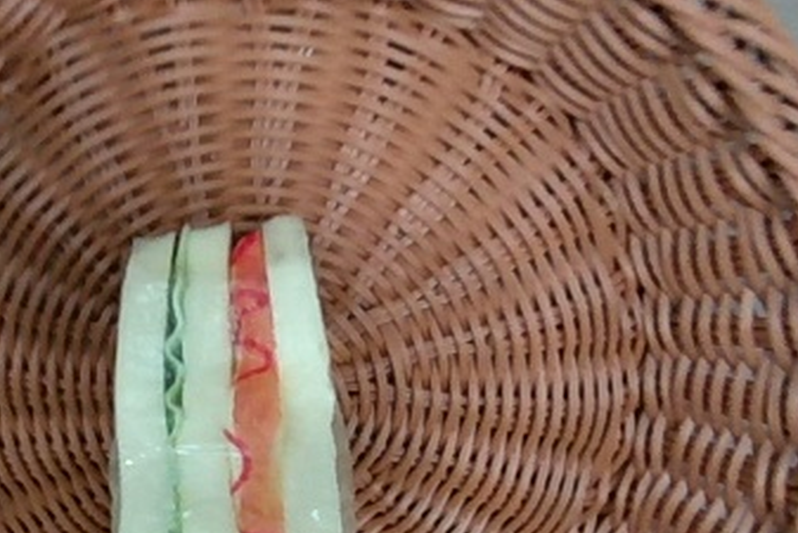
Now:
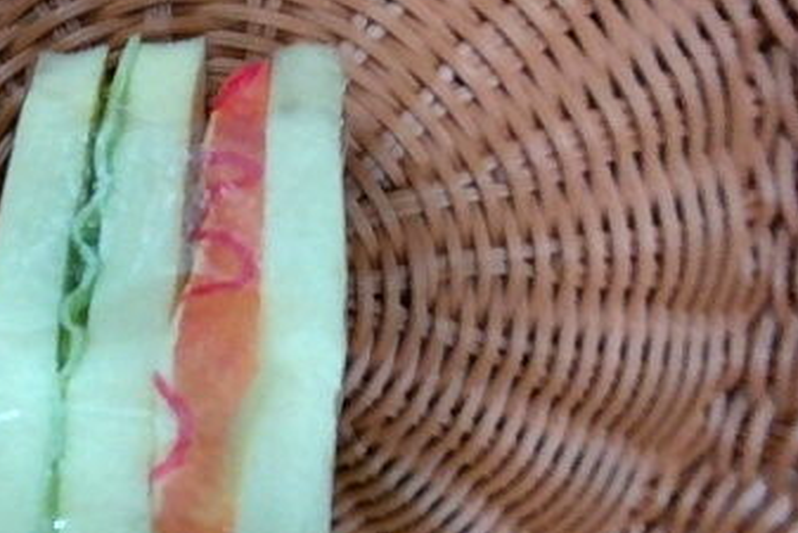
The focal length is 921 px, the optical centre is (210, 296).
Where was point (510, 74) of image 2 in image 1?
[436, 221]
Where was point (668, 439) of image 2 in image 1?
[598, 451]
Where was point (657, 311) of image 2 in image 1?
[568, 363]
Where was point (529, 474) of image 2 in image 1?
[501, 490]
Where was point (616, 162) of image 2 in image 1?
[518, 268]
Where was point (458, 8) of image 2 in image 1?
[395, 183]
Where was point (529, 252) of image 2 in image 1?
[469, 336]
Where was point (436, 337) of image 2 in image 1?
[417, 402]
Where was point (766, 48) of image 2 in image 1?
[606, 179]
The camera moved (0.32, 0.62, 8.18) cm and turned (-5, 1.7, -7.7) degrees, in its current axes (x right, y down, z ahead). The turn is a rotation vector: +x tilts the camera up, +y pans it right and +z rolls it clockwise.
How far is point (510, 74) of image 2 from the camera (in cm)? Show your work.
Match in image 1: (436, 221)
Lens distortion: small
With the camera's turn undone = (436, 221) rotated by (5, -1.7, 7.7) degrees = (423, 170)
Shift in y = 170 − 74 = 96 px
Pixels from centre = 170 − 296 = -126 px
Depth = (focal length × move down − pixels from centre × move ahead) ÷ shift = (921 × 0.62 − (-126) × 8.18) ÷ 96 = (571.02 − (-1030.68)) ÷ 96 = 1601.7 ÷ 96 = 16.7 cm
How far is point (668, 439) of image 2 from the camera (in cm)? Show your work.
Match in image 1: (598, 451)
Lens distortion: small
With the camera's turn undone = (598, 451) rotated by (5, -1.7, 7.7) degrees = (543, 416)
Shift in x = 543 − 668 = -125 px
Pixels from centre = 543 − 210 = 333 px
Depth = (focal length × move right − pixels from centre × move ahead) ÷ shift = (921 × 0.32 − 333 × 8.18) ÷ (-125) = (294.72 − 2723.94) ÷ (-125) = -2429.22 ÷ (-125) = 19.4 cm
